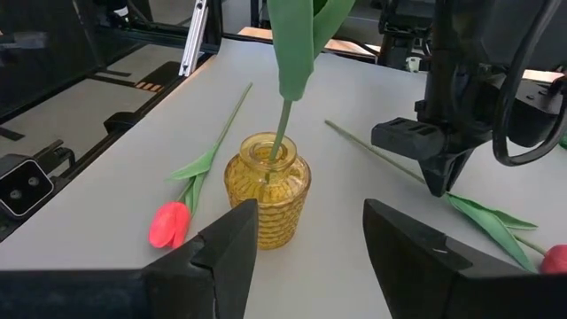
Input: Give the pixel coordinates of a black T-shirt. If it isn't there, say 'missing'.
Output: missing
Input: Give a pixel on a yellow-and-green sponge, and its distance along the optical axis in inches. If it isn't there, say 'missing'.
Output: missing
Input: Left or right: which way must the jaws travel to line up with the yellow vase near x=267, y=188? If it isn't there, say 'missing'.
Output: Measured against the claw, the yellow vase near x=267, y=188 lies left.
